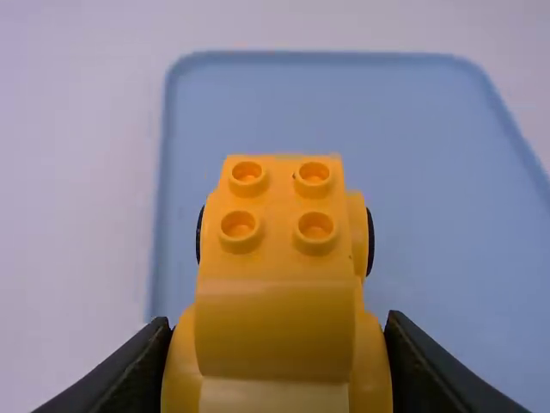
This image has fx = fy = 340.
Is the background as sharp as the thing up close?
No, the background looks softer and blurrier.
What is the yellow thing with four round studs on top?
It looks like a chunky toy vehicle made of building-block plastic.
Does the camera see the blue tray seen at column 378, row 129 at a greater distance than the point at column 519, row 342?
yes
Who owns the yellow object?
Can't tell from the photo.
